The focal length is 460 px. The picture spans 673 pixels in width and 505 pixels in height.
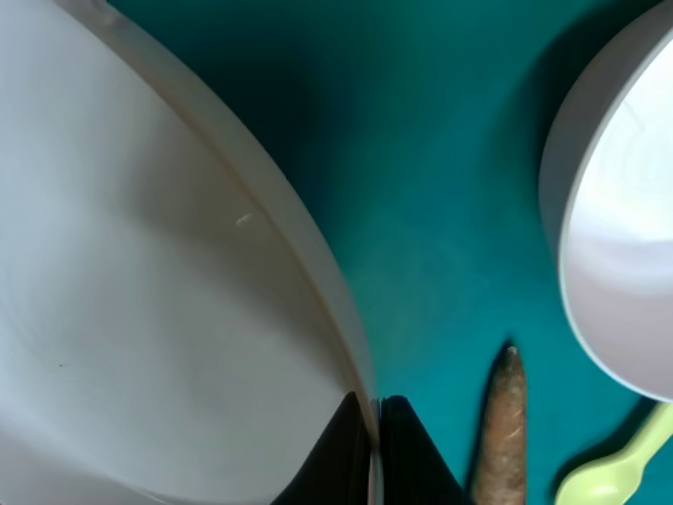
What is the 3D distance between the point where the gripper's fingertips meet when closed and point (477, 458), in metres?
0.13

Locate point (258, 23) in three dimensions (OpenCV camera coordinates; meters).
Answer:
(-0.021, -0.062, 0.124)

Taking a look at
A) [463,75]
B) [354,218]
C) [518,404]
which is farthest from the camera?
[518,404]

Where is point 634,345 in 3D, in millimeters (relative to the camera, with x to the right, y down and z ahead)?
(91, 28, 130)

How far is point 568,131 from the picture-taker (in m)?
0.12

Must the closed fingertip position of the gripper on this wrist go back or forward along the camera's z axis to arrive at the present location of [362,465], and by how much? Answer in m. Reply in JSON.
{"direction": "back", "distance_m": 0.024}

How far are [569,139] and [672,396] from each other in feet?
0.26

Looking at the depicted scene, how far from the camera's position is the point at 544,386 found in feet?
0.59

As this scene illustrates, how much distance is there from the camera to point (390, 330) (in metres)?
0.17

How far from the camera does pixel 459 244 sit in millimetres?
152

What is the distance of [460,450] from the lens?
0.654ft

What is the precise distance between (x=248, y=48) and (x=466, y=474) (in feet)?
0.65

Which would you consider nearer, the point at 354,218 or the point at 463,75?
the point at 463,75

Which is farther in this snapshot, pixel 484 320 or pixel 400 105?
pixel 484 320

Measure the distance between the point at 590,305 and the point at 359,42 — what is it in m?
0.10

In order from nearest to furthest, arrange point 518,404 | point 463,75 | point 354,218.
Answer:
point 463,75, point 354,218, point 518,404

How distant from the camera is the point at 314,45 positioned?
126 millimetres

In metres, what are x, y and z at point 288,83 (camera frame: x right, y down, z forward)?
(-0.013, -0.048, 0.131)

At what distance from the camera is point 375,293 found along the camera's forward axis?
161 millimetres

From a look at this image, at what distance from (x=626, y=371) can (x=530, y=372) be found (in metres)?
0.06

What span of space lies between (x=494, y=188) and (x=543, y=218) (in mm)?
18

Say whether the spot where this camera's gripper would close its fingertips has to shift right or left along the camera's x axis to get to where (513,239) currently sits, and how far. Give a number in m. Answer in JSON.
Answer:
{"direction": "right", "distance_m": 0.053}

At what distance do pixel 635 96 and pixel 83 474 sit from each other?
7.77 inches

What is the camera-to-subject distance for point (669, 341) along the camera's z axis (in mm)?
134

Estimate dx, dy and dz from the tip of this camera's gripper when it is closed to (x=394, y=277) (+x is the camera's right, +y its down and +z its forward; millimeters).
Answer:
(13, -25, 64)

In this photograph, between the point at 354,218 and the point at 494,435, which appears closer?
the point at 354,218

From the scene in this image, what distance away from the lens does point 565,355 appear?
171 millimetres
